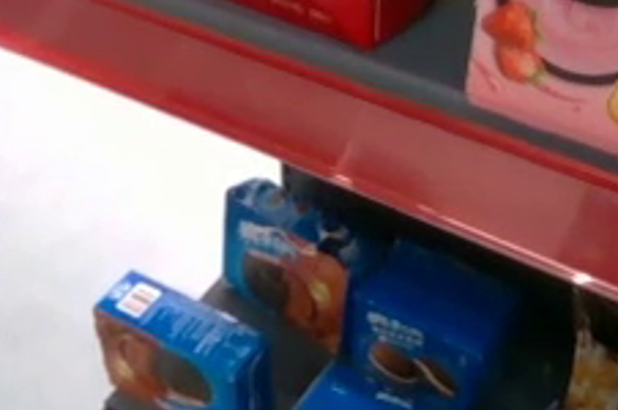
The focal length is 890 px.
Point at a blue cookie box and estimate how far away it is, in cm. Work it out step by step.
Location: (433, 307)
Edge pixels: (351, 295), (500, 365)
Apparent size = sqrt((500 - 351)**2 + (365 - 295)**2) = 165 px
True size ~ 11.9 cm
Distance from the camera = focal length * true size / apparent size = 890 * 11.9 / 165 = 64.2 cm
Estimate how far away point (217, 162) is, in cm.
163.0
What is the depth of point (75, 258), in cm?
147.9
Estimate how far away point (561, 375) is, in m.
0.689
